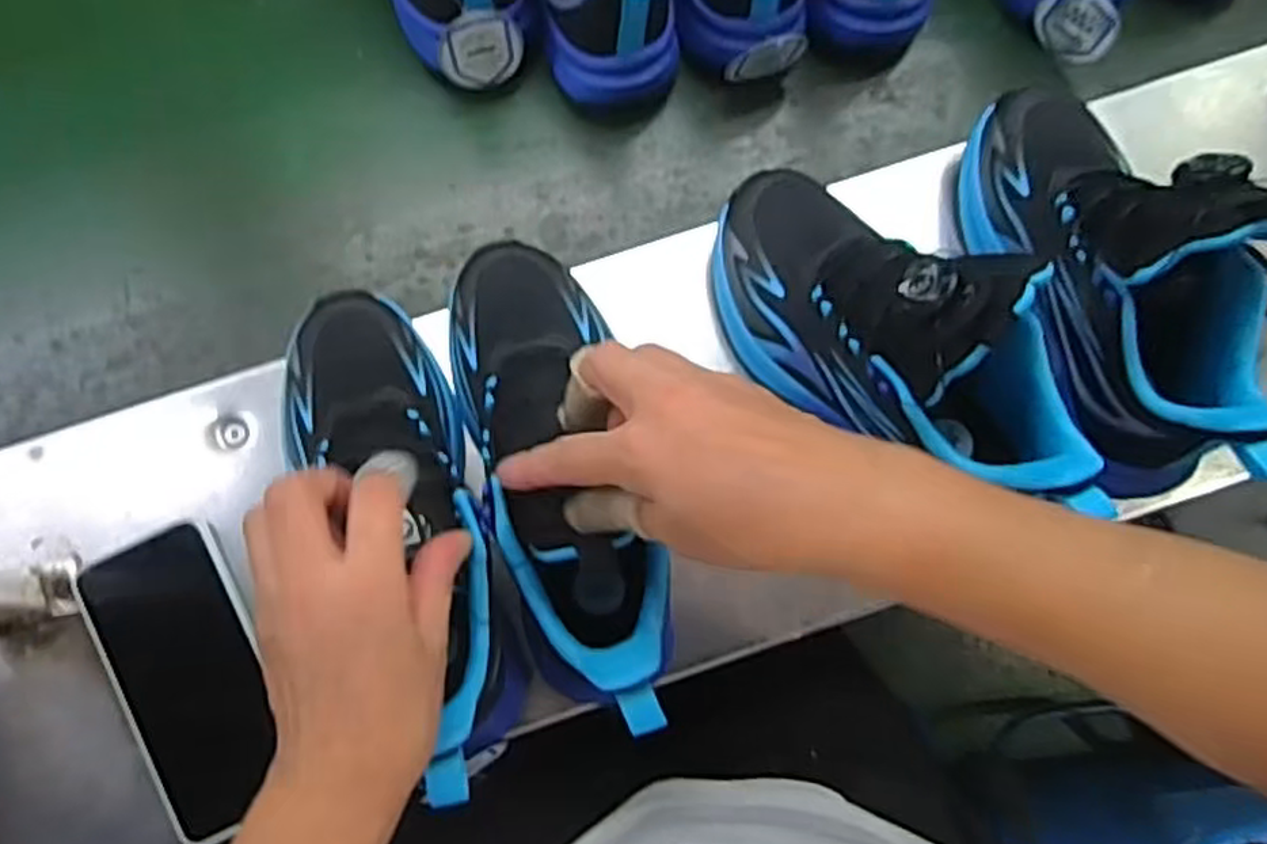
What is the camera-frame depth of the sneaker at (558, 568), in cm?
45.1
